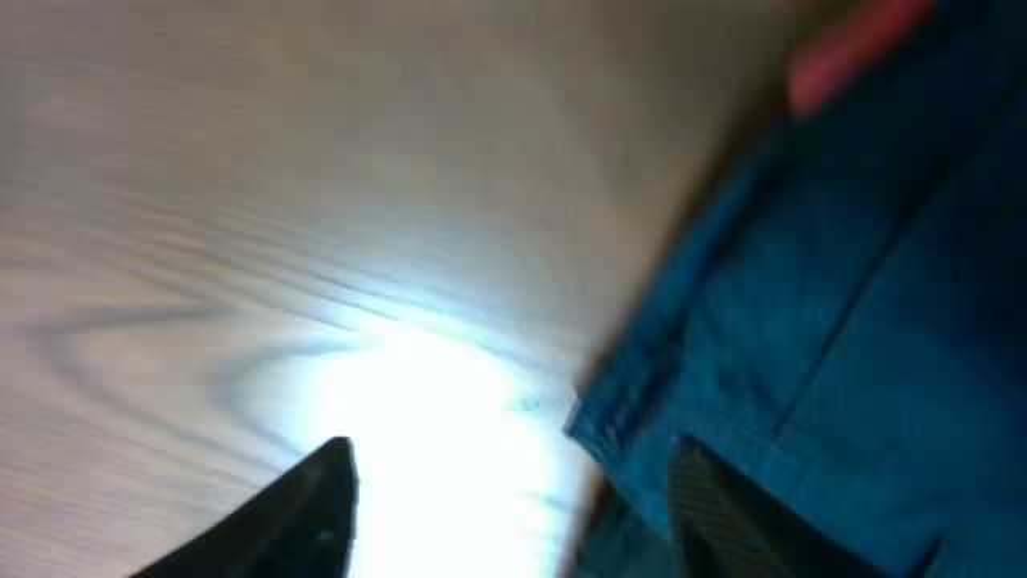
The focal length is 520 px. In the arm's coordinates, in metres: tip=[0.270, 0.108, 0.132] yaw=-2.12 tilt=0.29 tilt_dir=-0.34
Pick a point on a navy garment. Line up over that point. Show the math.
Navy garment: at (822, 352)
Where the gripper would land: (530, 317)
Gap right in the image ≈ 0.120 m
Gap up in the image ≈ -0.008 m
Image right, in the arm's axes = (cos(yaw), sin(yaw)) = (cos(-2.12), sin(-2.12)) = (-0.522, -0.853)
Image up, in the arm's axes = (-sin(yaw), cos(yaw)) = (0.853, -0.522)
Move = gap right × image right + gap up × image up = 0.120 × (-0.522, -0.853) + (-0.008) × (0.853, -0.522) = (-0.069, -0.098) m
Goal = tip + move = (0.270, 0.108) + (-0.069, -0.098) = (0.201, 0.010) m
Length of the move = √((-0.069)² + (-0.098)²) = 0.120 m
Lined up to begin with (within 0.02 m)? 0.120 ≥ 0.02, so no
